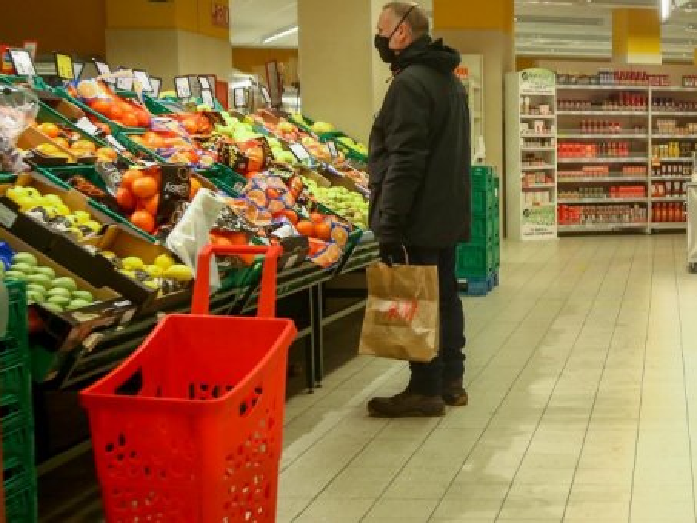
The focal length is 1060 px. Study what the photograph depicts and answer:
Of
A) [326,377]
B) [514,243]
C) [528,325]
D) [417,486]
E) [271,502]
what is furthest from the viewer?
[514,243]

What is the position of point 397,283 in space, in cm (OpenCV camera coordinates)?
(21, 10, 453)

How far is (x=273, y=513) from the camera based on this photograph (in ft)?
8.10

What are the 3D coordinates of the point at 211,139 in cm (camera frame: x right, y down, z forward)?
(-76, -68, 589)

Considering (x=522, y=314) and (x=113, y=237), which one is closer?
(x=113, y=237)

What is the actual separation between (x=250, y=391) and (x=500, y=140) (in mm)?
11869

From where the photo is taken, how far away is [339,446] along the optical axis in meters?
4.37

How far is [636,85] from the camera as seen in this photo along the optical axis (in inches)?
585

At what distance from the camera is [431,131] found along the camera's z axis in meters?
4.66

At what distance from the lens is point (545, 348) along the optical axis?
6338 mm

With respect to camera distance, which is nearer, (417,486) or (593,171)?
(417,486)

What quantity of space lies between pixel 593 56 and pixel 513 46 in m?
17.5

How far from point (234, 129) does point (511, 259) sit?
18.8 feet

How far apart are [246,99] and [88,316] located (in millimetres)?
4864

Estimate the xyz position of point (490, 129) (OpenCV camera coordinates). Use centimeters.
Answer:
(186, -173, 1378)

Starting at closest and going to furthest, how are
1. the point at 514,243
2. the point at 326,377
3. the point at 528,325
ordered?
1. the point at 326,377
2. the point at 528,325
3. the point at 514,243

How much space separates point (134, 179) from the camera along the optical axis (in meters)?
4.30

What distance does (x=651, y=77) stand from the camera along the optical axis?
15.0 meters

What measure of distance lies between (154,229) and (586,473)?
74.9 inches

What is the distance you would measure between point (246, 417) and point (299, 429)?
92.9 inches

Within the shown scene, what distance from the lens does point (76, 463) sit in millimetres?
4217

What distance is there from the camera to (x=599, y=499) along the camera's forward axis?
3.60 metres

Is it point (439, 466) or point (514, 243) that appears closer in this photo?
point (439, 466)
